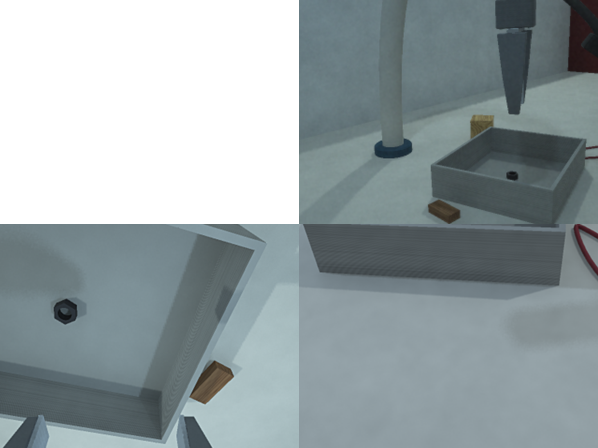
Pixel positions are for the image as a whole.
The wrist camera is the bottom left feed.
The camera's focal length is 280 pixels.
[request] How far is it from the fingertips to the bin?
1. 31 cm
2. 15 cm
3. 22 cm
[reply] 2
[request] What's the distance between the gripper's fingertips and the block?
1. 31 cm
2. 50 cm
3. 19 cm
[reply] 3
